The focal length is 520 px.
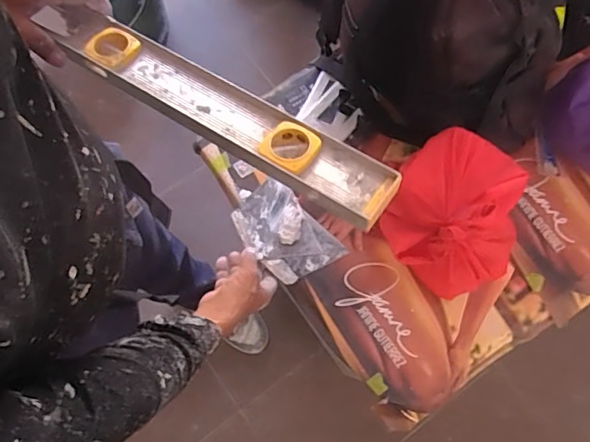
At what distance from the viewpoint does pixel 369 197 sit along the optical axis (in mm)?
440

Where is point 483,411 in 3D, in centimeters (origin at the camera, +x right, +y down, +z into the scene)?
(52.4, 53.0, 143.2)

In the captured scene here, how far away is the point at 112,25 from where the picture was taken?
0.536 m

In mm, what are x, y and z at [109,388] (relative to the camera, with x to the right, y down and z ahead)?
(-153, 138, 428)

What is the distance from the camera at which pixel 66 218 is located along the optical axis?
0.361 m

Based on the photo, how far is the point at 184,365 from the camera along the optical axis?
0.512m

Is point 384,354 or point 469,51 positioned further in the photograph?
point 384,354

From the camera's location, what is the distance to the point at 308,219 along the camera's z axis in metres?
0.794

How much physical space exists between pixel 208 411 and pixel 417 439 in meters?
0.567

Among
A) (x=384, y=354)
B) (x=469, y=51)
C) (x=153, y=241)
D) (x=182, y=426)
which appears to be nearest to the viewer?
(x=469, y=51)

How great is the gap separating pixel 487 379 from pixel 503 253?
93.9 centimetres

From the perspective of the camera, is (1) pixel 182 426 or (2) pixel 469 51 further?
(1) pixel 182 426

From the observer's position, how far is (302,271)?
0.778 m

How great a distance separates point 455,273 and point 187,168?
3.311ft

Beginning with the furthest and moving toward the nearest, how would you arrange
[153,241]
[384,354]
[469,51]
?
[153,241] → [384,354] → [469,51]

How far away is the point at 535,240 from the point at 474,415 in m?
0.813

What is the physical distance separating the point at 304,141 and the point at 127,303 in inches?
11.46

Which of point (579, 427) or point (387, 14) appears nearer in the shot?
point (387, 14)

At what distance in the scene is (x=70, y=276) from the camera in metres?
0.385

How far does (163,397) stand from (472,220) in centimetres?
37.7

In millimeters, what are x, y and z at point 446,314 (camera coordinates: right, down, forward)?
(226, 139, 767)

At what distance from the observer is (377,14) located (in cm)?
57.4

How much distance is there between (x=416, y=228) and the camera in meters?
0.646
